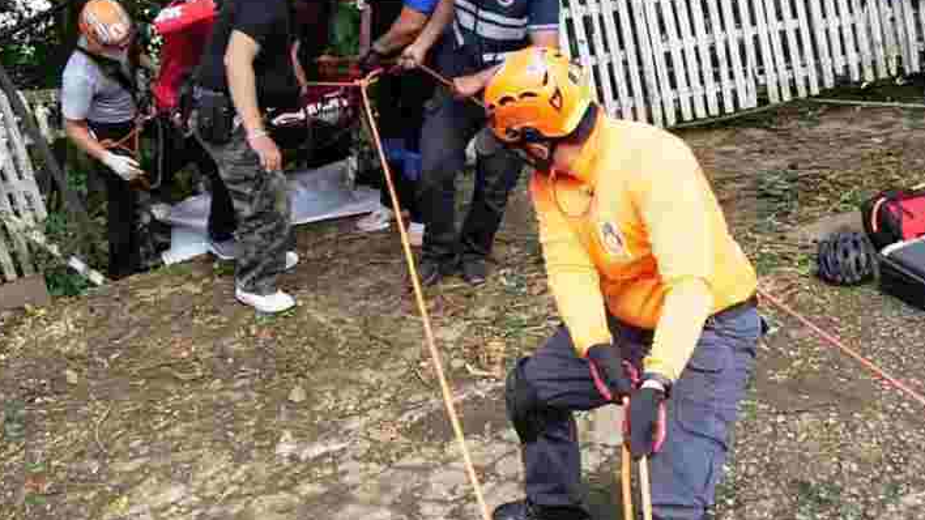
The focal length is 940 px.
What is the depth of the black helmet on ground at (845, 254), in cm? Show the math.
Opposite edges: (814, 259), (875, 259)
True size: about 31.7 cm
Size in the image = 875 - 814 = 61 px
Depth = focal length * true size / size in the image = 940 * 31.7 / 61 = 488.5 cm
